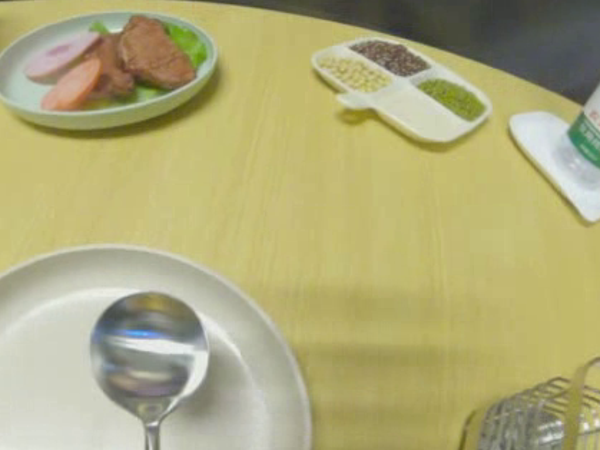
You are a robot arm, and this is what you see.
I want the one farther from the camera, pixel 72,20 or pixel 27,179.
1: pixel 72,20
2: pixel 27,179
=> 1
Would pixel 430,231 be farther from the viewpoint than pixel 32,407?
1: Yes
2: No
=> 1
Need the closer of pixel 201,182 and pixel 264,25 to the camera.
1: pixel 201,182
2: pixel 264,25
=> 1
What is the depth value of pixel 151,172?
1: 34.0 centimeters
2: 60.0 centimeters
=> 1
